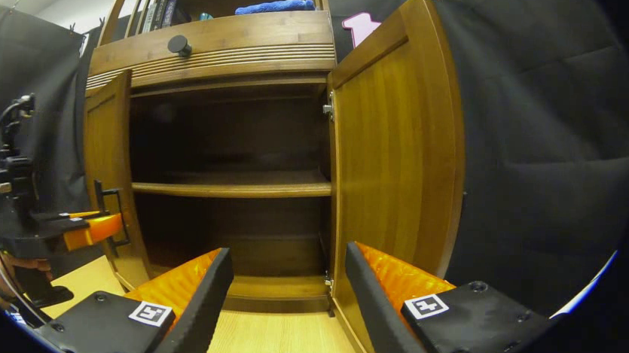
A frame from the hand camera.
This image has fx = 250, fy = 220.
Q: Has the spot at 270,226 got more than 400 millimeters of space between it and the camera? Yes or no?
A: Yes.
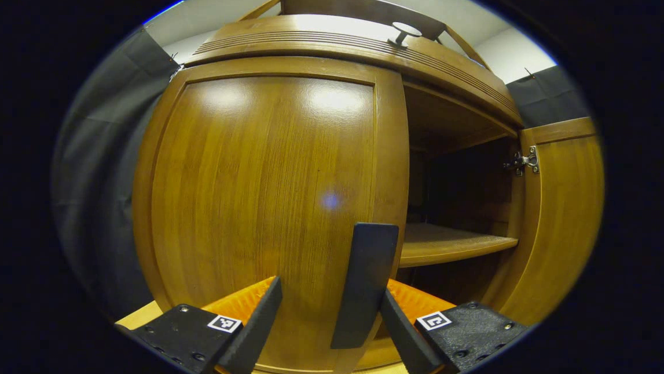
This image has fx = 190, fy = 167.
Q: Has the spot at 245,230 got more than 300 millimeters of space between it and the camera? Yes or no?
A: No.
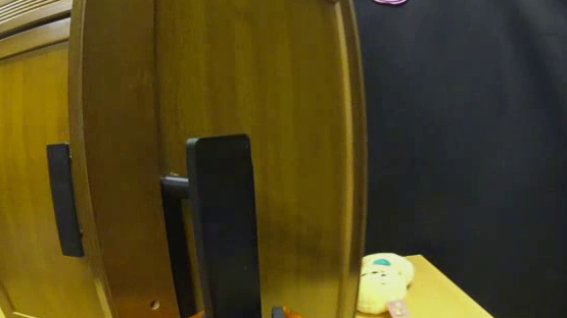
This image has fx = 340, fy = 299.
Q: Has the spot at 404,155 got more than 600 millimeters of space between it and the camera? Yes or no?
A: Yes.
